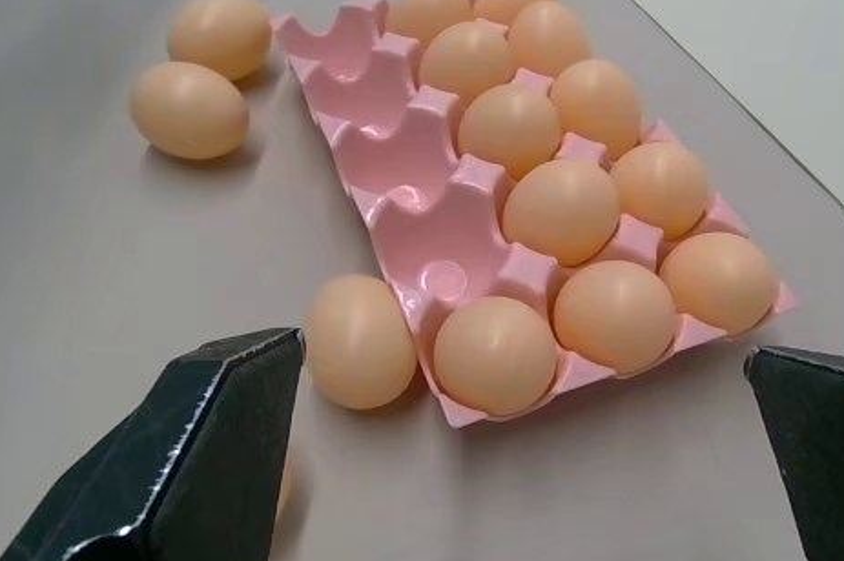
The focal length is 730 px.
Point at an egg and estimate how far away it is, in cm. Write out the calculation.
Position in the image: (186, 106)
Opposite edges: (130, 99), (246, 122)
Apparent size = √((246 - 130)² + (122 - 99)²) = 118 px
Actual size ≈ 4.6 cm
Distance = focal length × actual size / apparent size = 730 × 4.6 / 118 = 28.5 cm
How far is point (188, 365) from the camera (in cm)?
7.4
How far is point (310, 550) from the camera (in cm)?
21.4
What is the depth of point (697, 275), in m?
0.249
